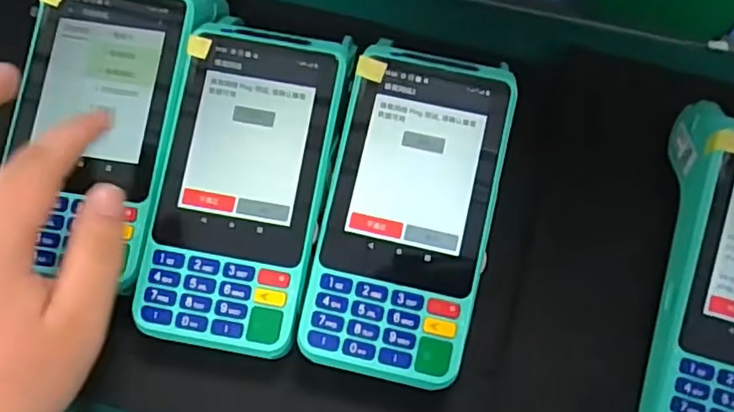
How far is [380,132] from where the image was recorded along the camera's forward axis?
0.903 feet

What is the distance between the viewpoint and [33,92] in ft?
0.929

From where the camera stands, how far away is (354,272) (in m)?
0.265

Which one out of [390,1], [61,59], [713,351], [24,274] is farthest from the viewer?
[390,1]

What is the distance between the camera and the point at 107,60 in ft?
0.939

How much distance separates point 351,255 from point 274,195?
0.044m

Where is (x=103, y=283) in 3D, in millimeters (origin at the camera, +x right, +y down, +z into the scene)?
(-97, 29, 222)

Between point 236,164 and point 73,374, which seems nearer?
point 73,374

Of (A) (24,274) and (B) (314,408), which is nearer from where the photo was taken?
(A) (24,274)

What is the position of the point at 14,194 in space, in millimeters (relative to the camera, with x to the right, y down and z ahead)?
(-125, -4, 213)

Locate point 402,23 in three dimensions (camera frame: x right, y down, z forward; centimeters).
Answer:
(2.2, -11.2, 37.0)

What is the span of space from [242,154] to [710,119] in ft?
0.738

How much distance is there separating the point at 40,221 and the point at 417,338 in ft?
0.510

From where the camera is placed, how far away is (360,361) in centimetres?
25.9

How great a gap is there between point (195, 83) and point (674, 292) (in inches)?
9.41

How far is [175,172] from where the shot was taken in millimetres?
275

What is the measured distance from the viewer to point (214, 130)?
278 mm

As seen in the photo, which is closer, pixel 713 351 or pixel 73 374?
pixel 73 374

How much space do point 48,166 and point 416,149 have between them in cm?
15.0

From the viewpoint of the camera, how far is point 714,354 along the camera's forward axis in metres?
0.260

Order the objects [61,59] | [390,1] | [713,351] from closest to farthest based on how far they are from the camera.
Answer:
1. [713,351]
2. [61,59]
3. [390,1]

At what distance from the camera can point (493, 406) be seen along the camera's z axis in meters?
0.278

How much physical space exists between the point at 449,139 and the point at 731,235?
0.433 ft
